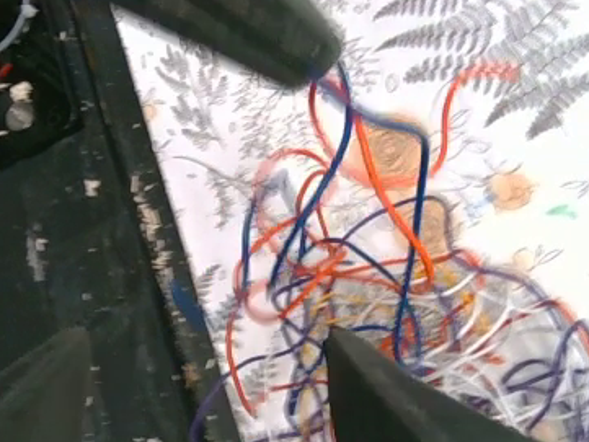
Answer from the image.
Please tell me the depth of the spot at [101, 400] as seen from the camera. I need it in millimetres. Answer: 329 millimetres
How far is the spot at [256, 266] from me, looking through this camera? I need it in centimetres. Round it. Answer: 32 centimetres
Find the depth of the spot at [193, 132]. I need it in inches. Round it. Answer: 14 inches
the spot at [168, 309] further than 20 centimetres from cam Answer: yep
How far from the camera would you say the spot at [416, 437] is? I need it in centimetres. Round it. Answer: 8 centimetres
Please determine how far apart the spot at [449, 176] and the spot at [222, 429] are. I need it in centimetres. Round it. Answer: 16 centimetres
